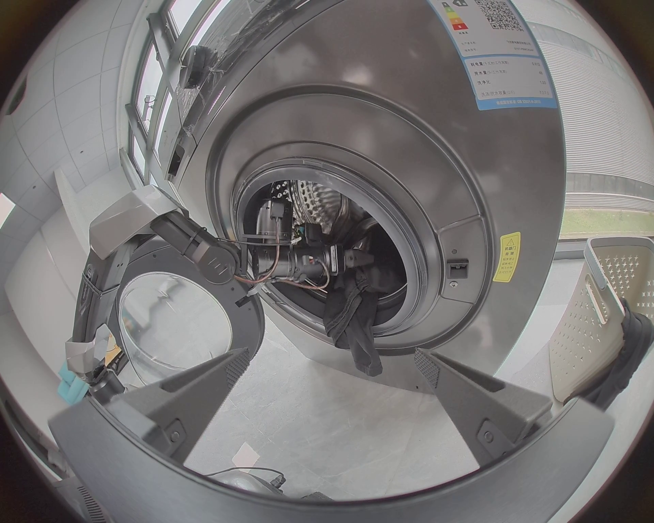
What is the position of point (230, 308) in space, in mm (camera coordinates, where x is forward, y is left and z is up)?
(365, 221, -108)

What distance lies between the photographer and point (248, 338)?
406mm

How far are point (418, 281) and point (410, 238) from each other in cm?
5.5

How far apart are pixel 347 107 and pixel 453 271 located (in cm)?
17.8

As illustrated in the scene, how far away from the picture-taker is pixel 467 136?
0.083m

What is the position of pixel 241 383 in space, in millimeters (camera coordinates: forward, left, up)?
(655, 388, -554)

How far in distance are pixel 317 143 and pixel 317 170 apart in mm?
25

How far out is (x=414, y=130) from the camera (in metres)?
0.100

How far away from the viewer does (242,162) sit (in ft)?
0.642

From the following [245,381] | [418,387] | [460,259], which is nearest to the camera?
[460,259]

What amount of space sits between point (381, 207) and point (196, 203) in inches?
14.16

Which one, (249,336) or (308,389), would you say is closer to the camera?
(249,336)

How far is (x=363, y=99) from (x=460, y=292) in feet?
0.669

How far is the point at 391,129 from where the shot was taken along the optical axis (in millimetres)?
108

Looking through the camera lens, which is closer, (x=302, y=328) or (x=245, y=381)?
(x=302, y=328)

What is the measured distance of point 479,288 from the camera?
147 millimetres

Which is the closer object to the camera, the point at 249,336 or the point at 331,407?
the point at 249,336

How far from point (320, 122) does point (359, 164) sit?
50 millimetres

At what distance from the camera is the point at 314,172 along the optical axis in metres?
0.160

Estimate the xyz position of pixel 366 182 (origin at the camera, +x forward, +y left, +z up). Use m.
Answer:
(0.146, -0.034, 0.069)

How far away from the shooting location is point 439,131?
0.299 ft

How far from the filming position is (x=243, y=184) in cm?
21.8

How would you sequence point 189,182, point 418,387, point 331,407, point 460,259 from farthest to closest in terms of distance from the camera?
point 331,407
point 418,387
point 189,182
point 460,259
